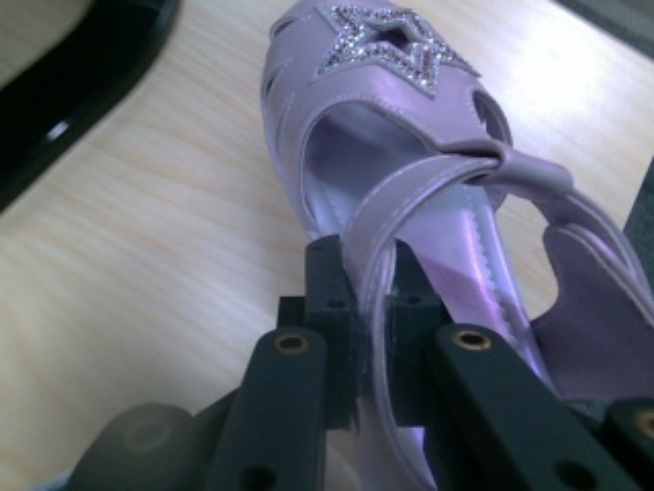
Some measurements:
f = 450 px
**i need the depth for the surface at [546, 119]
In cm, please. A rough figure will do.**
Somewhere near 25 centimeters.

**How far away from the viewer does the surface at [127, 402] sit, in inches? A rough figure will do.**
The camera is 7 inches from the surface at [127, 402].

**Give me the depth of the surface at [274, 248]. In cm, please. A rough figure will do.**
20 centimeters.

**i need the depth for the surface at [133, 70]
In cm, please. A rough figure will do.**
About 21 centimeters.

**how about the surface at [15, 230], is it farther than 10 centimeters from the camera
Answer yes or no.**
yes

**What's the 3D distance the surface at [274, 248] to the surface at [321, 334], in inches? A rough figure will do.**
It's about 5 inches.

